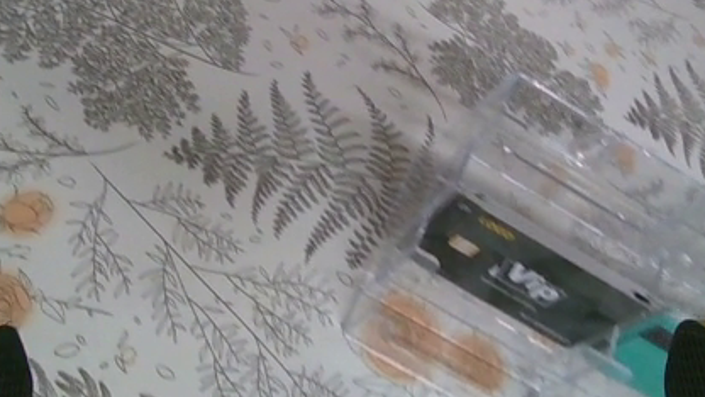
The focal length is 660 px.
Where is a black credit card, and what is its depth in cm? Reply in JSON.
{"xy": [505, 265], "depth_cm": 28.0}
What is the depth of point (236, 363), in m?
0.28
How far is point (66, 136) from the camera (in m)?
0.30
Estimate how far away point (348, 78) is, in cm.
36.2
